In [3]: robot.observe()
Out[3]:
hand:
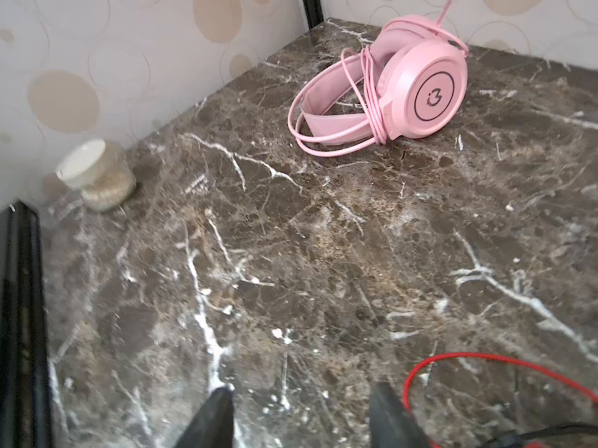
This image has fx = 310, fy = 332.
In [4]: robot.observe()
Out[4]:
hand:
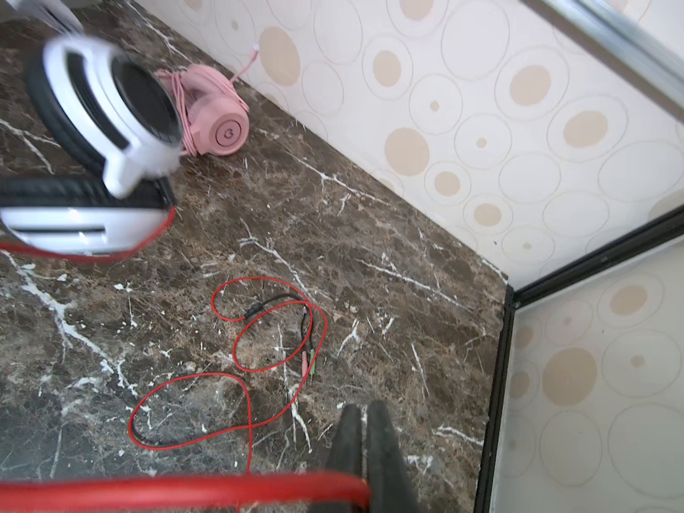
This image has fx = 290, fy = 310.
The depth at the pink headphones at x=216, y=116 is 50.6 centimeters.
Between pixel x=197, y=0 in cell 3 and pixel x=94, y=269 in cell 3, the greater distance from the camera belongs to pixel x=197, y=0 in cell 3.
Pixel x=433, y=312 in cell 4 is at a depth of 56.7 centimeters.
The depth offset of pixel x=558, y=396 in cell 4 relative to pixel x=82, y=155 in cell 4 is 26.3 centimeters.
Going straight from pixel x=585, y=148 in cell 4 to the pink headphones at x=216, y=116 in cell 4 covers 62.5 centimeters.
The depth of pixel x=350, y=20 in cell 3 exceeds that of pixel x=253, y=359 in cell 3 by 38.7 centimeters.
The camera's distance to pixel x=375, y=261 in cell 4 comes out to 58.0 centimeters.
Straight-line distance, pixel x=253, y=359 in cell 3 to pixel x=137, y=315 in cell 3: 15.8 centimeters.
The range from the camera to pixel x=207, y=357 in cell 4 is 41.8 centimeters.
